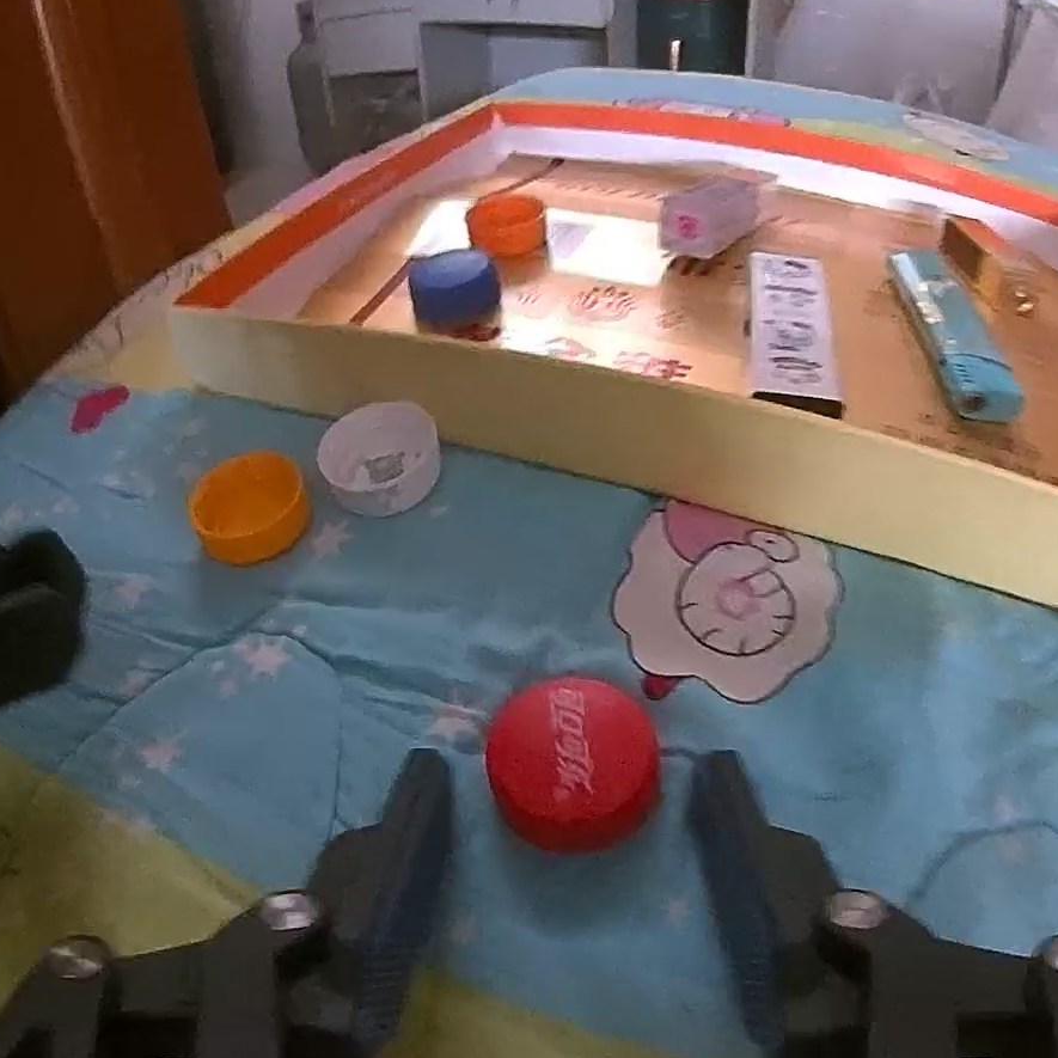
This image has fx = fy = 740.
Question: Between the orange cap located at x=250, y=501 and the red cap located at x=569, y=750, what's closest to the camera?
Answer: The closer one is the red cap.

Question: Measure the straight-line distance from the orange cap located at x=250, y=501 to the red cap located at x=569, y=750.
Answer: About 10.5 centimetres, straight-line.

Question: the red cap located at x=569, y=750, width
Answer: Approximately 2.9 centimetres.

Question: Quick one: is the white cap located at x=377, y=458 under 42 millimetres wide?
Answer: yep

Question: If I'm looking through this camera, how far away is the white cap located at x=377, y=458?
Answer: Depth: 17.5 centimetres.

